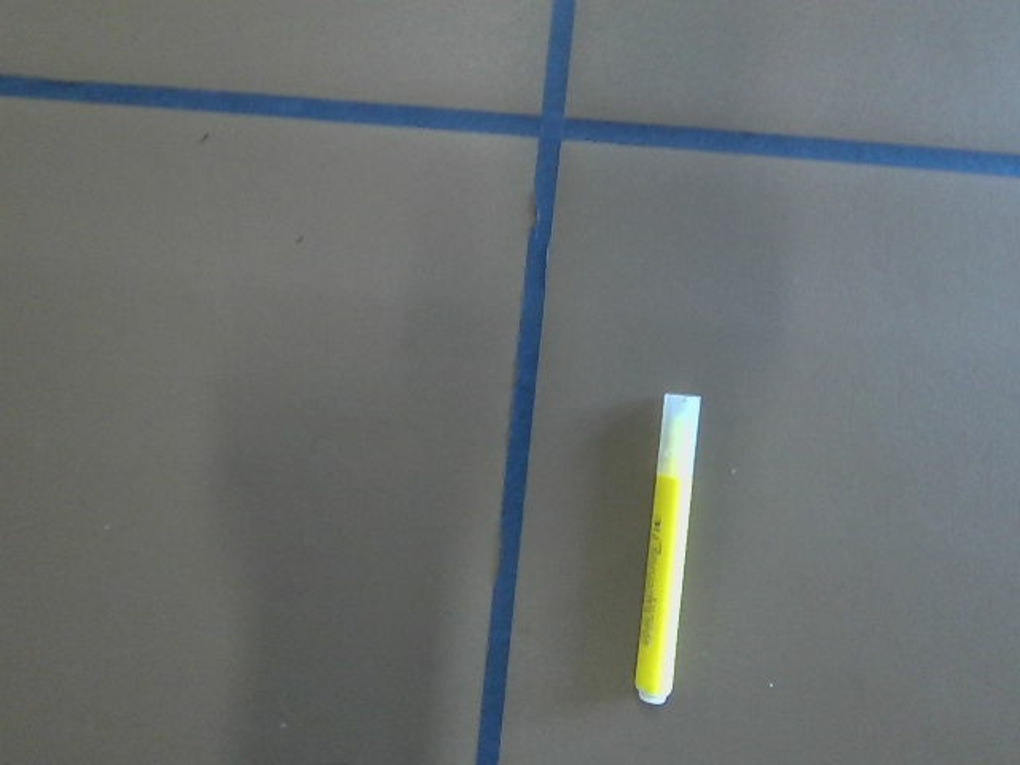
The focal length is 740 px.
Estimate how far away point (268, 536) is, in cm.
33.5
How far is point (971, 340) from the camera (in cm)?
32.4
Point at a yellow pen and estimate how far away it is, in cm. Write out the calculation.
Location: (662, 549)
Edge pixels: (651, 705), (682, 394)
Size in the image = √((682 - 651)² + (705 - 394)²) = 313 px
True size ≈ 13.4 cm
Distance = focal length × true size / size in the image = 740 × 13.4 / 313 = 31.7 cm
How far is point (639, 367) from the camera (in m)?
0.329
